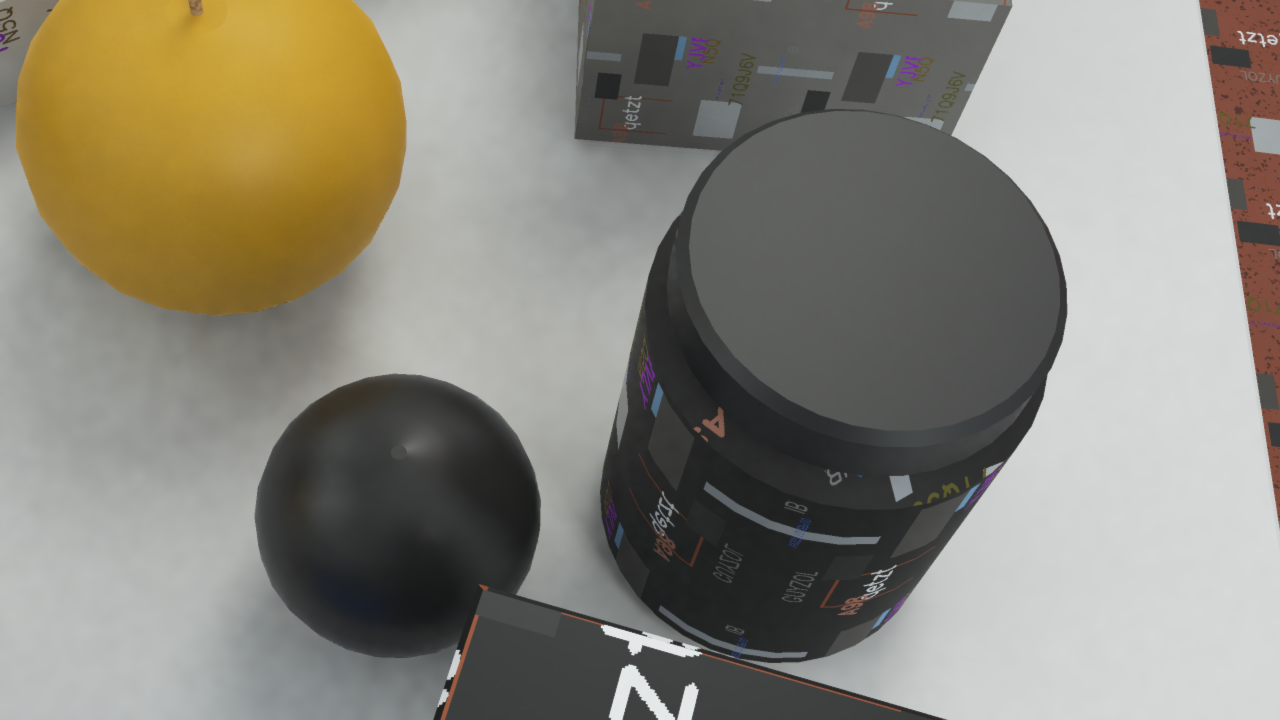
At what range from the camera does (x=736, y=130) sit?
0.410 meters

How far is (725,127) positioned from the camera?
0.409 metres

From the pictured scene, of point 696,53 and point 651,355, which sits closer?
point 651,355

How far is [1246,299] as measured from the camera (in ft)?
4.067

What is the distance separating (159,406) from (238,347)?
0.022 meters

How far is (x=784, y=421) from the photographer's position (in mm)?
265

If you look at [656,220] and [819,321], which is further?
[656,220]

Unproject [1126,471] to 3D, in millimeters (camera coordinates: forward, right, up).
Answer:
(387, 115, -26)

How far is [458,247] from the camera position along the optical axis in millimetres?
395

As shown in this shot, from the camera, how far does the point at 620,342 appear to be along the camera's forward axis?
15.24 inches

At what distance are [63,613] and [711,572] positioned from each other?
0.136 metres

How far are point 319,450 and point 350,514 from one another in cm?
1.5

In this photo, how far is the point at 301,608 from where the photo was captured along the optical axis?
1.024 feet

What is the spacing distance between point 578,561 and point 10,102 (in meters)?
0.181

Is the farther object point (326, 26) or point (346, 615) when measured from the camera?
point (326, 26)

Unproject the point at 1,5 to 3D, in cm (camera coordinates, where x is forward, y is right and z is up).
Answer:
(37.2, -14.6, 8.1)

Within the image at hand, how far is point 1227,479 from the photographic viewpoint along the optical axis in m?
0.389
